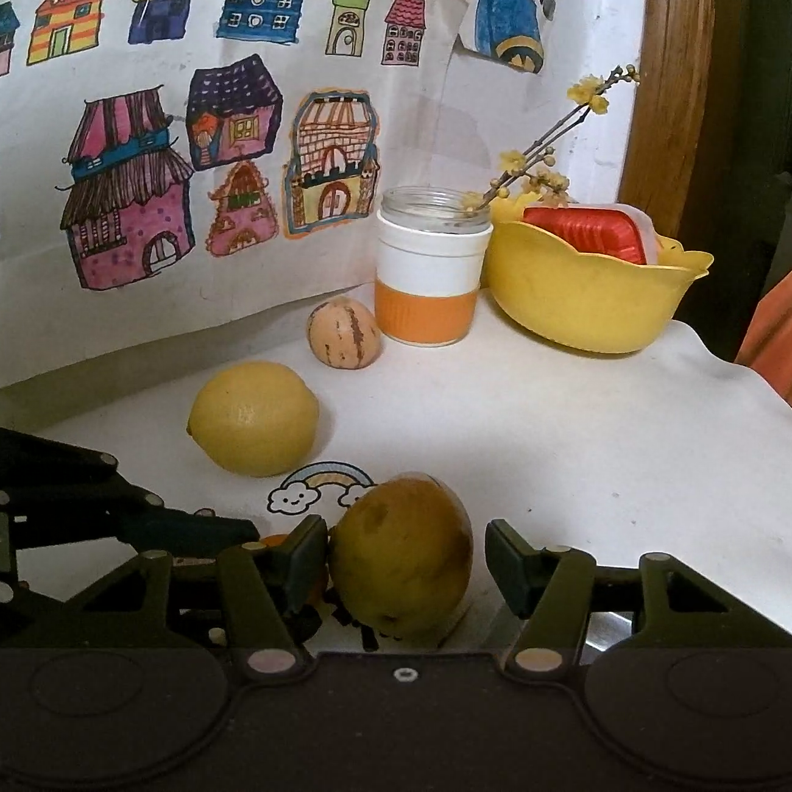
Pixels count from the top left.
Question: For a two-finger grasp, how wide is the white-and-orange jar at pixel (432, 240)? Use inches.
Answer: It measures about 2.9 in.

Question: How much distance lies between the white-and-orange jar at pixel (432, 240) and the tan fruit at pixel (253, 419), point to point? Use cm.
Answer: Straight line: 16.9 cm.

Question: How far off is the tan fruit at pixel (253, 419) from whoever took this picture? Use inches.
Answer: Estimated at 7.6 in.

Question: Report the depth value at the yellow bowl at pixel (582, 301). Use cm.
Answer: Roughly 30.2 cm from the viewpoint.

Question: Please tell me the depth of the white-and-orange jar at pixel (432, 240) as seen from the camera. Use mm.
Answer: Close to 281 mm.

